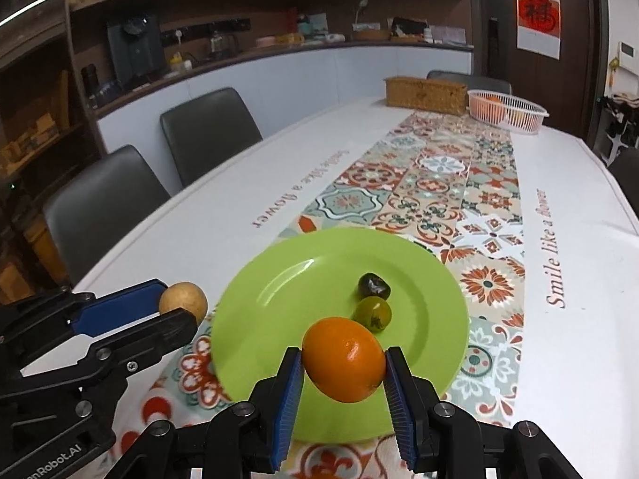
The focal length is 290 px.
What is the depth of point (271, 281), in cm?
28.0
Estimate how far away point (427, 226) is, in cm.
34.1
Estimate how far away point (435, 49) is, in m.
1.271
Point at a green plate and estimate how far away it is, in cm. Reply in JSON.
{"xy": [301, 280], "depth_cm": 28.6}
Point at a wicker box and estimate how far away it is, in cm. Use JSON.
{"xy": [410, 92], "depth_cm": 75.4}
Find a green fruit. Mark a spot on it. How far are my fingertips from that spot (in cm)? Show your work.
Where the fingertips would meet: at (345, 356), depth ~ 12.9 cm
Green fruit: at (371, 312), depth ~ 22.4 cm
Ahead = object depth - fingertip depth = 22.4 - 12.9 = 9.5 cm
Right of the fingertips ~ 2.1 cm
Down from the fingertips ~ -0.8 cm
Straight-line distance = sqrt(ahead**2 + right**2 + down**2) = sqrt(9.5**2 + 2.1**2 + (-0.8)**2) = 9.8 cm
